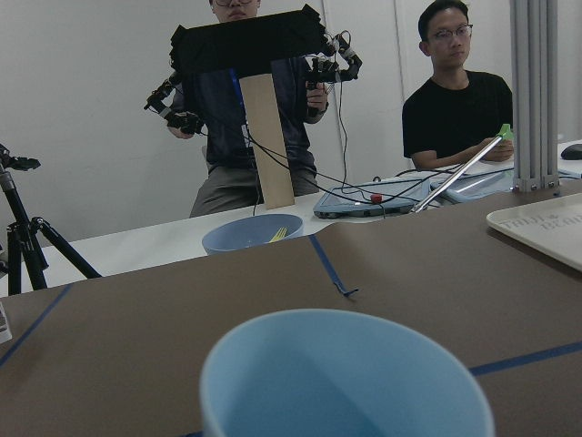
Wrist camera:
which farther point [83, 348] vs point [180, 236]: Point [180, 236]
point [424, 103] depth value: 67.0 in
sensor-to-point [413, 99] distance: 68.4 in
